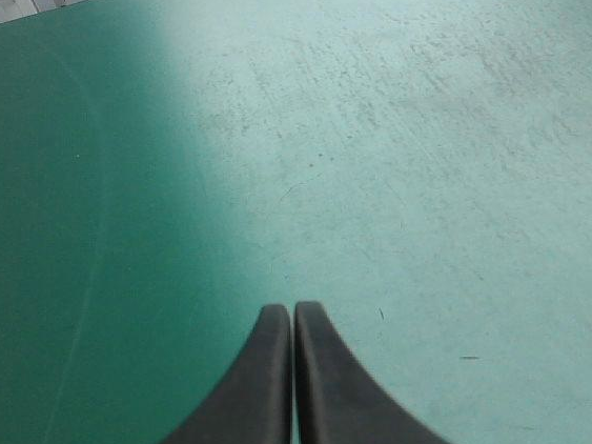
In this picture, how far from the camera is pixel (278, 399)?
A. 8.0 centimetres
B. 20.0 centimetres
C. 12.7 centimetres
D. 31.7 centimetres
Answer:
A
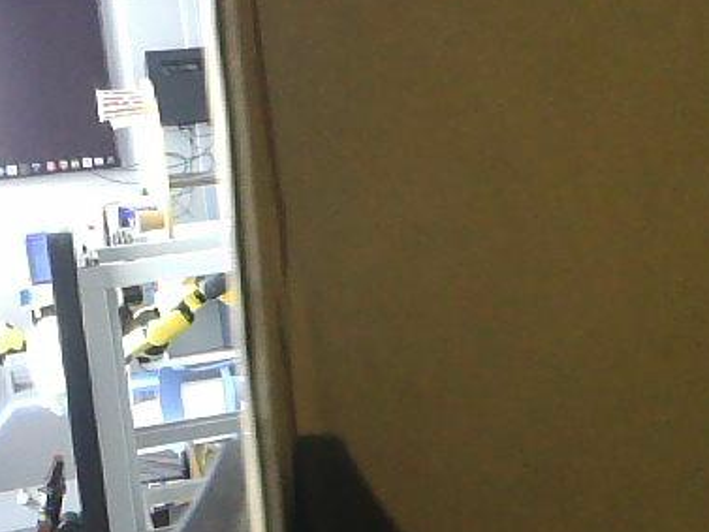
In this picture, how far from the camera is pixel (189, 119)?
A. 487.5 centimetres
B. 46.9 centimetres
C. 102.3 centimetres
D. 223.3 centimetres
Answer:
A
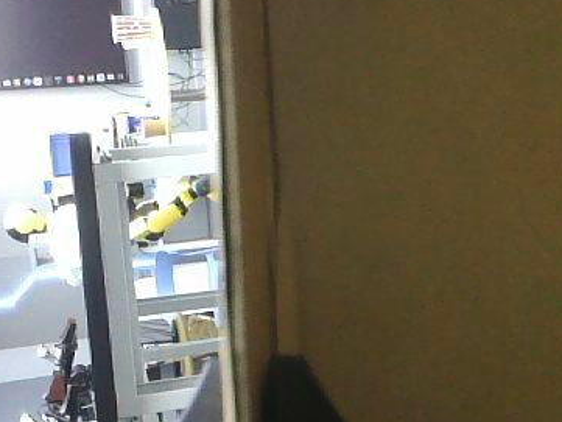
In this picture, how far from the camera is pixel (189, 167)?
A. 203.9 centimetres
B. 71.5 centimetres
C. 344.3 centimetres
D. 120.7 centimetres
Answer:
A
